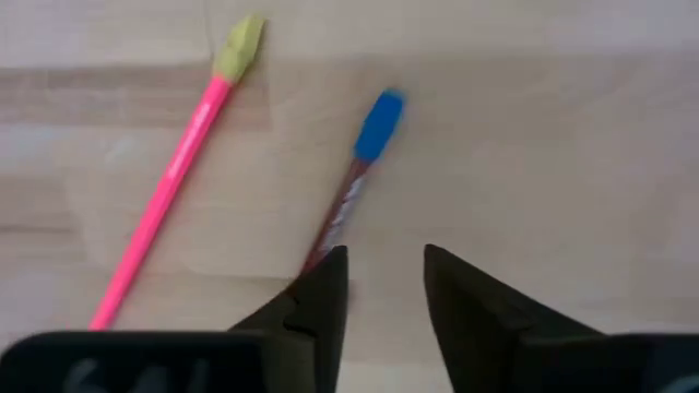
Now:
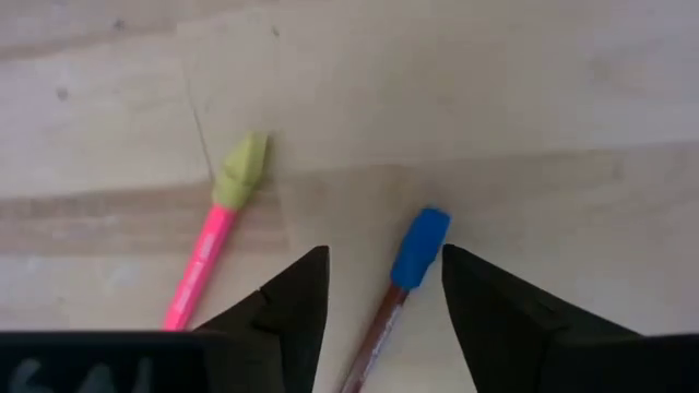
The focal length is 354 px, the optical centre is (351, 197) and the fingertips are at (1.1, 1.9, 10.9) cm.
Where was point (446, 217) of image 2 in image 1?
[400, 102]
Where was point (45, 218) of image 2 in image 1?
[59, 89]
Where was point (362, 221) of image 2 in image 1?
[333, 103]
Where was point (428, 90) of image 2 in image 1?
out of view
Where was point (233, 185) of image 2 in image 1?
[231, 54]
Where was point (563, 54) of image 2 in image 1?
out of view
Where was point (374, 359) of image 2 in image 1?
[337, 229]
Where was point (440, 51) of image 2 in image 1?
out of view
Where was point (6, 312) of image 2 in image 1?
[8, 181]
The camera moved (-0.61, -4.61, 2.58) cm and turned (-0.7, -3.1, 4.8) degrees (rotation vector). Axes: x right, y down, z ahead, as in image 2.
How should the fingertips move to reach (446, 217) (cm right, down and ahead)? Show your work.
In image 1: (400, 102)
Lens distortion: small
Without the rotation = (400, 102) rotated by (0.7, 3.1, -4.8) degrees = (411, 92)
Shift in y = 92 - 217 = -125 px
Pixels from centre = 92 - 197 = -105 px
Depth = (focal length × move down - pixels from centre × move ahead) / shift = (354 × (-4.61) - (-105) × 2.58) / (-125) = (-1631.94 - (-270.9)) / (-125) = -1361.04 / (-125) = 10.9 cm
Right of the camera = (x - centre x) × depth / focal length = (446 - 351) × 10.9 / 354 = 2.9 cm
Down from the camera = (y - centre y) × depth / focal length = (217 - 197) × 10.9 / 354 = 0.6 cm
Offset = (right, down, depth) - fingertips = (2.9, 0.6, 10.9) - (1.1, 1.9, 10.9) = (1.8, -1.3, 0.0) cm
Would the fingertips close on that exact spot? maybe
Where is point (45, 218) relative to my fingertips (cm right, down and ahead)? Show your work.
In image 1: (59, 89)
Lens distortion: small
Without the rotation = (59, 89) rotated by (0.7, 3.1, -4.8) degrees = (81, 112)
Shift in y = 112 - 218 = -106 px
Pixels from centre = 112 - 197 = -85 px
Depth = (focal length × move down - pixels from centre × move ahead) / shift = (354 × (-4.61) - (-85) × 2.58) / (-106) = (-1631.94 - (-219.3)) / (-106) = -1412.64 / (-106) = 13.3 cm
Right of the camera ≈ -11.7 cm
Down from the camera ≈ 0.8 cm
Offset = (right, down, depth) - fingertips = (-11.7, 0.8, 13.3) - (1.1, 1.9, 10.9) = (-12.8, -1.1, 2.4) cm
Would the fingertips close on that exact spot? no
